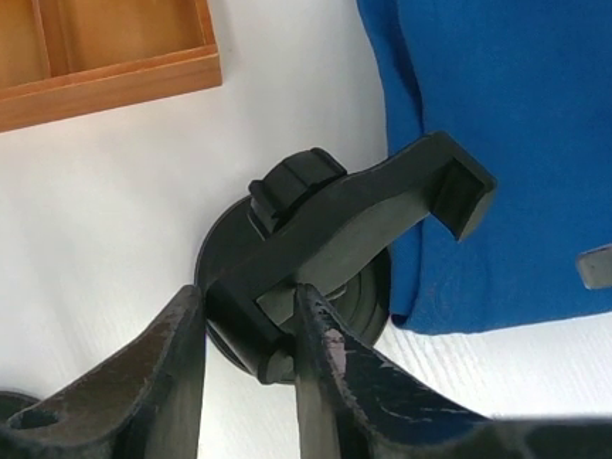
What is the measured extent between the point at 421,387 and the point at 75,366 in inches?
11.69

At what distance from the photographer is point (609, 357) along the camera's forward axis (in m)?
0.368

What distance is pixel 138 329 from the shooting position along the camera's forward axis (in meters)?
0.346

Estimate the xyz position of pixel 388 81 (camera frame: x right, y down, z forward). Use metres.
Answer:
(0.045, -0.082, 0.342)

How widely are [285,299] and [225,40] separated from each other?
10.44 inches

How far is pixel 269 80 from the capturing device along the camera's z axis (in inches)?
14.47

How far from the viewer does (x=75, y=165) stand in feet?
1.155

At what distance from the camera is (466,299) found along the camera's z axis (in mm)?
329

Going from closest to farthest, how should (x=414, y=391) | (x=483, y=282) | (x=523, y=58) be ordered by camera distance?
(x=414, y=391) < (x=483, y=282) < (x=523, y=58)

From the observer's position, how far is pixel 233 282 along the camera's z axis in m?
0.136

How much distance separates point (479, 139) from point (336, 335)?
0.271 m

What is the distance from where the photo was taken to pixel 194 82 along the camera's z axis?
13.71 inches

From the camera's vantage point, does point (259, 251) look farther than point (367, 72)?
No

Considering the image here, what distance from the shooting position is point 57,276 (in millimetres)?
344

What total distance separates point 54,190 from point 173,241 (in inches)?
3.03

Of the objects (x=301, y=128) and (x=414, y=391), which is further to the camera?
(x=301, y=128)

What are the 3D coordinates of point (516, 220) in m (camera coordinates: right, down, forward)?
(0.114, -0.005, 0.344)

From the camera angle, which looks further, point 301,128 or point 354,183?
point 301,128

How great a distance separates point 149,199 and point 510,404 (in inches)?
9.42

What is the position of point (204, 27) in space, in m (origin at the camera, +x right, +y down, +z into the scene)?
(-0.054, -0.107, 0.318)

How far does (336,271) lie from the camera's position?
0.159m

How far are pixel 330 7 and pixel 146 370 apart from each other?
0.328 m

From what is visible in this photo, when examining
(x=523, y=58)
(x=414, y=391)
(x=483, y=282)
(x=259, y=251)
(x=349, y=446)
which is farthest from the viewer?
(x=523, y=58)
